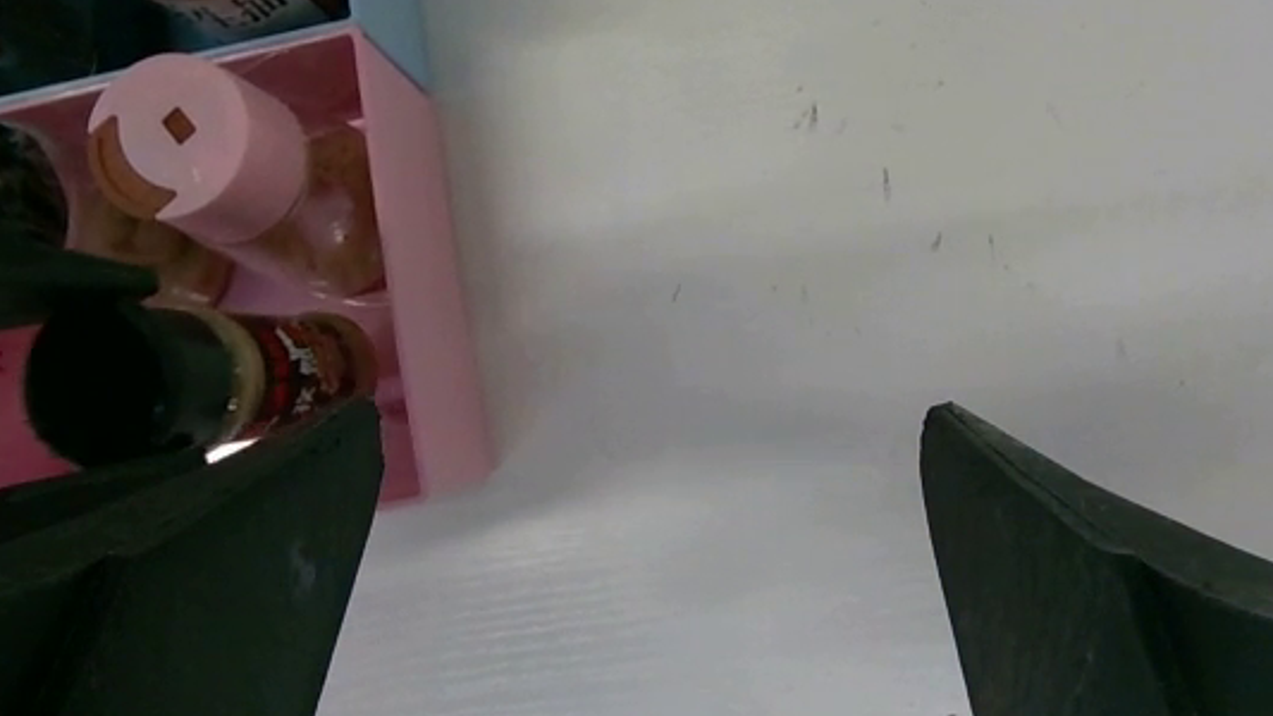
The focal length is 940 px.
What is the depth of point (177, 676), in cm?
9.2
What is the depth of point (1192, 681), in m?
0.069
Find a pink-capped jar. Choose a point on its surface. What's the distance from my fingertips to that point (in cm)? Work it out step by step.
Where the fingertips would meet: at (645, 423), depth ≈ 14.9 cm
Pink-capped jar: at (197, 153), depth ≈ 24.9 cm
Ahead = object depth - fingertip depth = 24.9 - 14.9 = 10.0 cm
Right of the fingertips ≈ -12.4 cm
Down from the fingertips ≈ -5.9 cm
Total distance = sqrt(ahead^2 + right^2 + down^2) = sqrt(10.0^2 + (-12.4)^2 + (-5.9)^2) = 17.0 cm
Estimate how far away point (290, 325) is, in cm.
27.7
